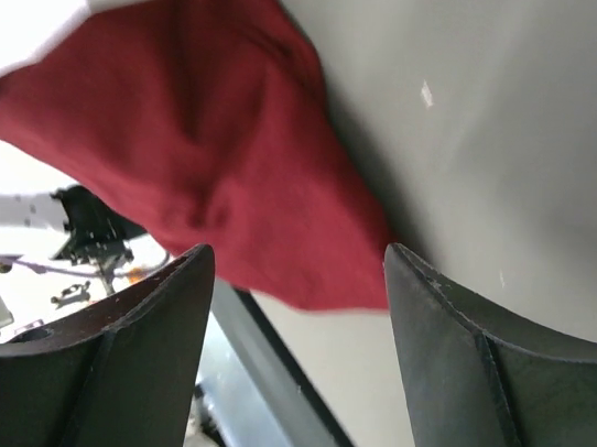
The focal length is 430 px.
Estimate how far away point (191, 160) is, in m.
0.21
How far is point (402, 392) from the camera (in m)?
0.26
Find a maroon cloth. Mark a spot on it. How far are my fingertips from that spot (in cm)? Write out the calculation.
Where the fingertips would meet: at (298, 251), depth ≈ 14.9 cm
Maroon cloth: at (181, 101), depth ≈ 20.9 cm
Forward = object depth − fingertip depth = 20.9 − 14.9 = 6.0 cm
Right of the fingertips ≈ -5.8 cm
Down from the fingertips ≈ -6.4 cm
Straight-line distance = √(forward² + right² + down²) = √(6.0² + (-5.8)² + (-6.4)²) = 10.5 cm
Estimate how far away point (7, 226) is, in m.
0.45
